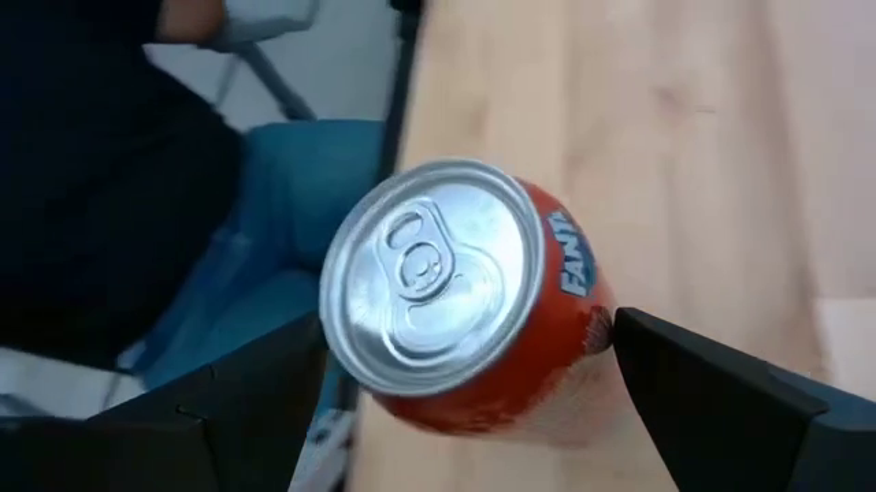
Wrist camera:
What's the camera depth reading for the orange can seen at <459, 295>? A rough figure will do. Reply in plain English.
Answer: The orange can seen at <459, 295> lies at roughly 3 inches from the camera.
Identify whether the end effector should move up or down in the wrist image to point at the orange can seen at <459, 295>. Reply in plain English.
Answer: For the jaws to point directly at the orange can seen at <459, 295>, the camera frame direction is up.
